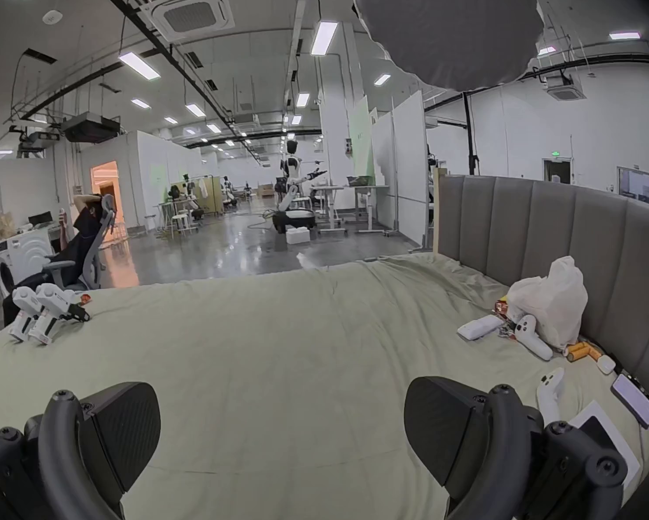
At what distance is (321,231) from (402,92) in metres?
5.613

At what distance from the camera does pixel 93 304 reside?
671 mm

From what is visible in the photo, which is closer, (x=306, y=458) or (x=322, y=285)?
(x=306, y=458)

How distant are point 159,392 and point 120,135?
7572 mm

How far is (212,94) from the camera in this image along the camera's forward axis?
19.459 feet

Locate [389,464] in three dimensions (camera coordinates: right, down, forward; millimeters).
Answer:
(98, 270, 255)

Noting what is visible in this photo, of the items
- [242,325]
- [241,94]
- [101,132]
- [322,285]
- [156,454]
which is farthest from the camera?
[241,94]

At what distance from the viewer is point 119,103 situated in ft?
14.384

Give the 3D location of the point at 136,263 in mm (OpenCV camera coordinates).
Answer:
(-2887, 40, 3114)

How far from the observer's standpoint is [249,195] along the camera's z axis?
6.474m

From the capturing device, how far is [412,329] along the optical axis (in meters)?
0.558

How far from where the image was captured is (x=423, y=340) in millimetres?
513

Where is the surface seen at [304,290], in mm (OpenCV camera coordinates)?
(-63, 99, 806)

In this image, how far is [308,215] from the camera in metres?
3.940

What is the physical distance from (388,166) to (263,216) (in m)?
3.153

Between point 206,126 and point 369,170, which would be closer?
point 369,170

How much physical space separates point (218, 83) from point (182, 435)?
8.149m

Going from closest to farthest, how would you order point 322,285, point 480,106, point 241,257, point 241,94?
1. point 322,285
2. point 241,257
3. point 480,106
4. point 241,94

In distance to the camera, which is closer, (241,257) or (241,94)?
(241,257)

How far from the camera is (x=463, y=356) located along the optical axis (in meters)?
0.448

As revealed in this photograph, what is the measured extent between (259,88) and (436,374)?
8256 mm

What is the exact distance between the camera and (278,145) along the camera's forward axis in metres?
6.585

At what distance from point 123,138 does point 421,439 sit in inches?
302.67
